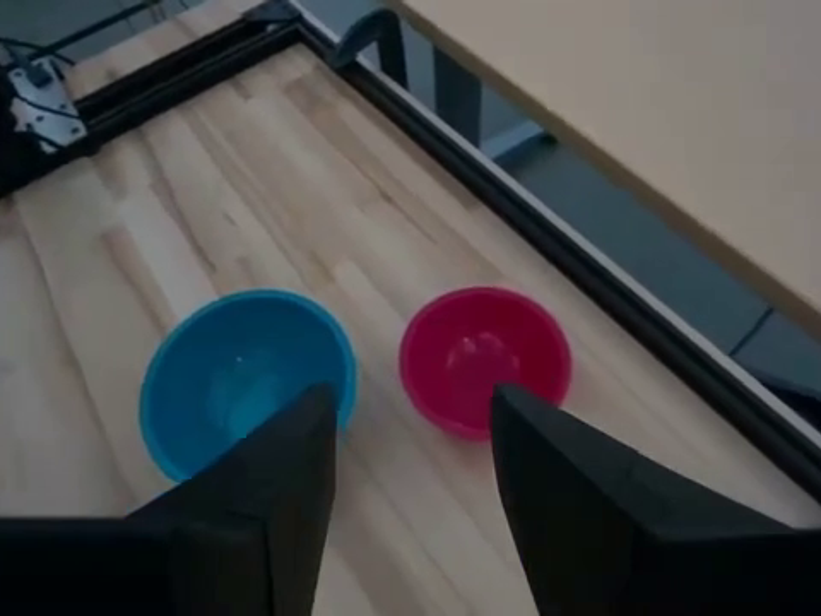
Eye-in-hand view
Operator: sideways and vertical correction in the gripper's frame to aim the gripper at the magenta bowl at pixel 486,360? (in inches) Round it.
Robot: Move 3 in right and 5 in down.
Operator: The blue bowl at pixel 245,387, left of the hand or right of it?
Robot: Going by the photo, left.
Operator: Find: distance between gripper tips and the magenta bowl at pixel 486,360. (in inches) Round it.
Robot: 13 in away.
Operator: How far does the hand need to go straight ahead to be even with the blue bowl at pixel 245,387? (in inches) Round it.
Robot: Roughly 12 in.
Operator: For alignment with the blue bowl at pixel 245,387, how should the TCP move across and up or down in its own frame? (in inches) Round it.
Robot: Go 4 in left and 6 in down.
